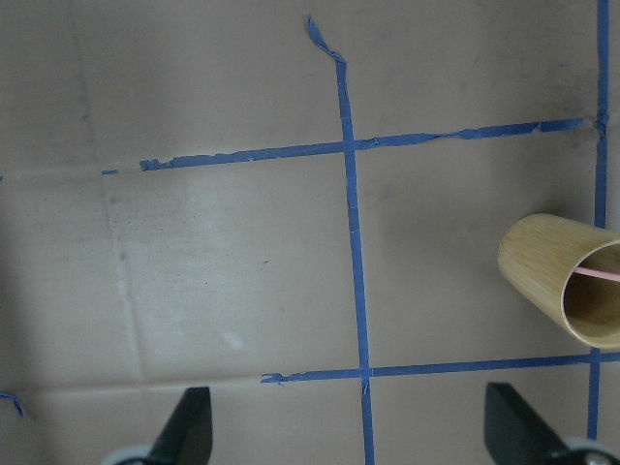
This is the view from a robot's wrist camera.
If I tell the robot to shift its gripper leftward in the camera frame, will that help it reach the wooden cup?
No.
Which of right or left would make the claim 'the wooden cup isn't on the gripper's ___' the truth, judging by the camera view?
Left.
